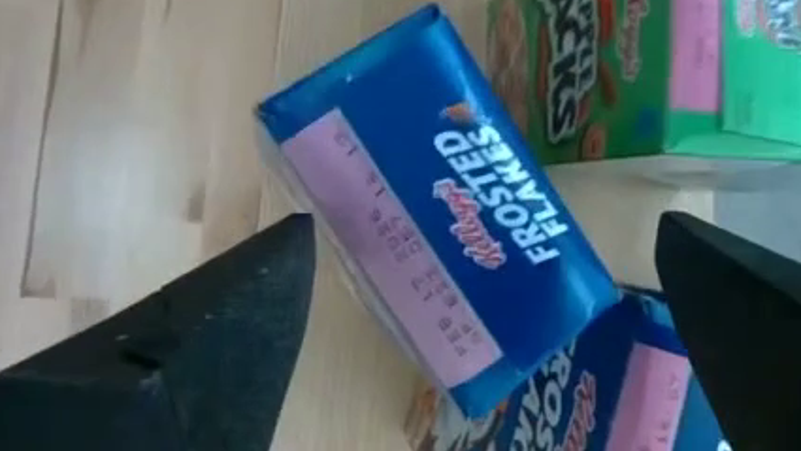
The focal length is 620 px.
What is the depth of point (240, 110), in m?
0.364
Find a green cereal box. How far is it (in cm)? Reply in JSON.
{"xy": [654, 19], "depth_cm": 14.2}
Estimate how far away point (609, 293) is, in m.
0.121
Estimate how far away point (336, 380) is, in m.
0.224
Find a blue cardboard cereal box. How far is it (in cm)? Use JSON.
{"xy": [477, 274], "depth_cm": 11.2}
